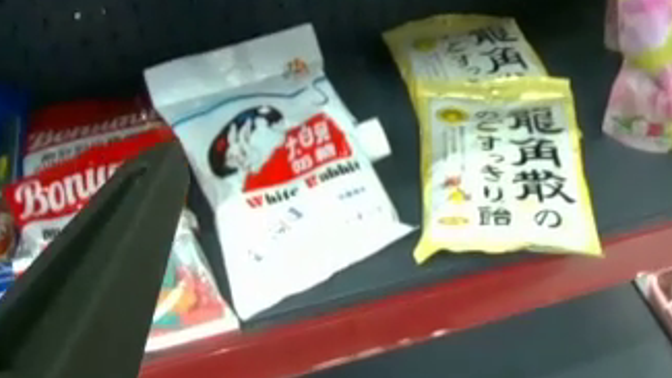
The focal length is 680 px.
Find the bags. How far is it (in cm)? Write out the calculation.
Pixel: (278, 174)
Edges: (202, 192), (376, 126)
Size in pixels = sqrt((376 - 202)**2 + (192 - 126)**2) = 186 px
True size ~ 14.2 cm
Distance = focal length * true size / size in pixels = 680 * 14.2 / 186 = 51.9 cm
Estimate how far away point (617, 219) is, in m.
0.523
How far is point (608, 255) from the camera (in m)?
0.516
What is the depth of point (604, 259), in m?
0.514
